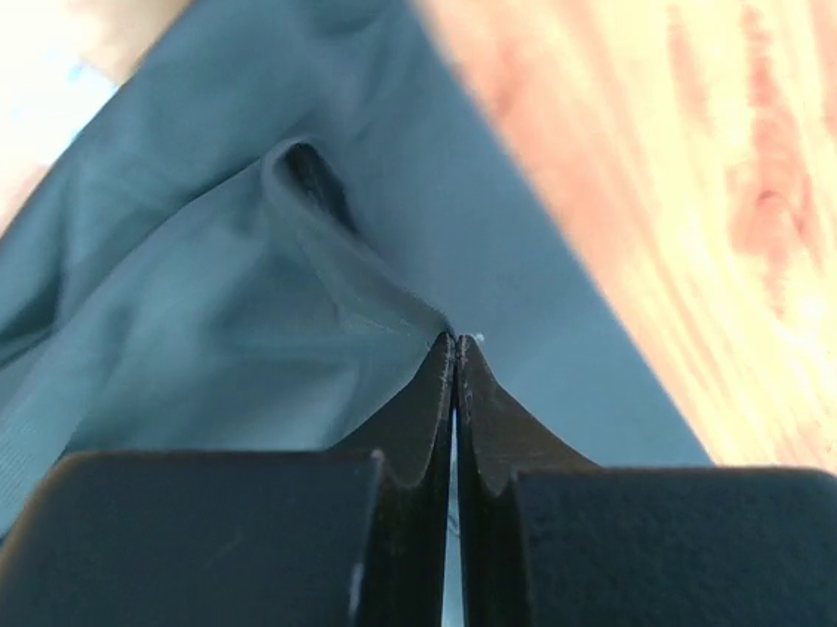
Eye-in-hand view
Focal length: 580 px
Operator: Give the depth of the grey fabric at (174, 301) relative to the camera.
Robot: around 176 millimetres
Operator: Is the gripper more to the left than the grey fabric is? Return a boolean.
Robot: false
